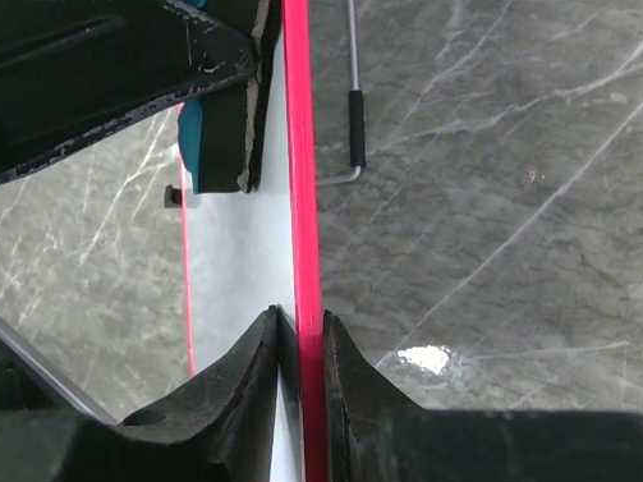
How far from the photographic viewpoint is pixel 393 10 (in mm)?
343

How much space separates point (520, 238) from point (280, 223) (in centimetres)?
20.5

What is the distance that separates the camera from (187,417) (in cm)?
7.3

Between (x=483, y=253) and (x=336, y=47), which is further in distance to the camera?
(x=336, y=47)

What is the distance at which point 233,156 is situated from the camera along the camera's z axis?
0.518ft

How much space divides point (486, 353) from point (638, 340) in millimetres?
81

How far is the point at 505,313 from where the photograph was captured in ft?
0.986

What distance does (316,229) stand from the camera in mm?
128

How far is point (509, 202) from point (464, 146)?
45 millimetres

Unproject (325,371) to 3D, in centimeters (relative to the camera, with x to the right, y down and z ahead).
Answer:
(0.1, 2.9, 11.2)

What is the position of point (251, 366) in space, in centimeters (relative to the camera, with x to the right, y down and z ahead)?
(-1.4, 2.5, 10.0)

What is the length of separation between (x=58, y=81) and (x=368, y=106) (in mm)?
254

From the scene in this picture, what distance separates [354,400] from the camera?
0.081 m

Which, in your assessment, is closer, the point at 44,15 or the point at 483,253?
the point at 44,15

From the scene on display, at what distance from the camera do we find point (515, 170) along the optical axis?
301mm

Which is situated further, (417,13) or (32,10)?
(417,13)

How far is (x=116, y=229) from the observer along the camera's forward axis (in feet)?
1.561

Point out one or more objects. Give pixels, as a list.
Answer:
- bent wire leg (354, 124)
